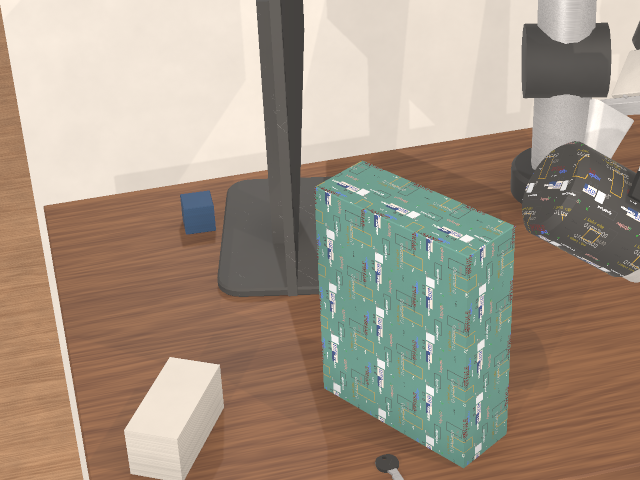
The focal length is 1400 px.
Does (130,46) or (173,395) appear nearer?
(173,395)

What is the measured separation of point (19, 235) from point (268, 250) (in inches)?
56.50

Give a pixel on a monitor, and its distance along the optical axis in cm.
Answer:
(249, 199), 153.1 cm

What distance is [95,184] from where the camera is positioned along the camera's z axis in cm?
182.1

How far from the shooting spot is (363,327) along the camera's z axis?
3.879 feet

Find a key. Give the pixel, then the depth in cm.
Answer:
(388, 465), 116.9 cm

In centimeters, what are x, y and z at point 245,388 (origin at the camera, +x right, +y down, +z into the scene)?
(-6.8, 13.5, 126.9)

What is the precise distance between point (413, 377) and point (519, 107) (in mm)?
839

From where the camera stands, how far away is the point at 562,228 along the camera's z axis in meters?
1.082

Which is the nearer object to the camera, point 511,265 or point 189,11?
point 511,265

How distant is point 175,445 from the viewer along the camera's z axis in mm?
1144

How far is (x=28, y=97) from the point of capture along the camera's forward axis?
1.734 meters

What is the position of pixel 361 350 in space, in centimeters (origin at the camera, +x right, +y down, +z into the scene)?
(3.6, 9.5, 119.8)

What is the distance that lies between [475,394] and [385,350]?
0.087 m

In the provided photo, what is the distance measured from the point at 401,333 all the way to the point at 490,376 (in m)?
0.081

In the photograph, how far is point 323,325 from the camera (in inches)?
48.13

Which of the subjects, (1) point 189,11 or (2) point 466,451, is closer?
(2) point 466,451

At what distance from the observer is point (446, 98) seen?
188.5 centimetres

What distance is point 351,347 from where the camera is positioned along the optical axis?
120.7 cm
